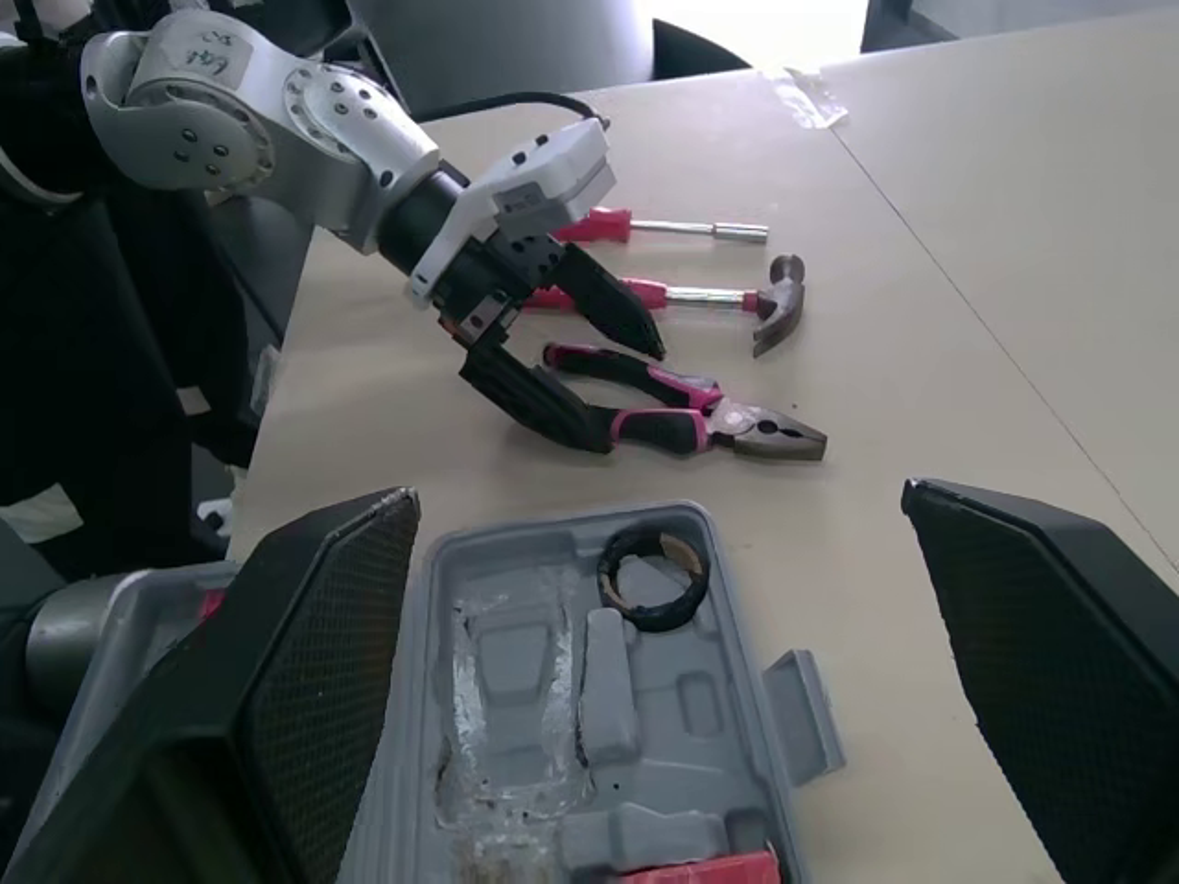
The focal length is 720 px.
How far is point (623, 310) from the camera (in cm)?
38.2
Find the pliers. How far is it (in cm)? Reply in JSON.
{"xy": [702, 418], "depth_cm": 34.6}
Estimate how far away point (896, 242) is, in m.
0.455
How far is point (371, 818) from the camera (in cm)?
23.6
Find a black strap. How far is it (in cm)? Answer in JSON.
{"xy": [645, 538], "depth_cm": 30.2}
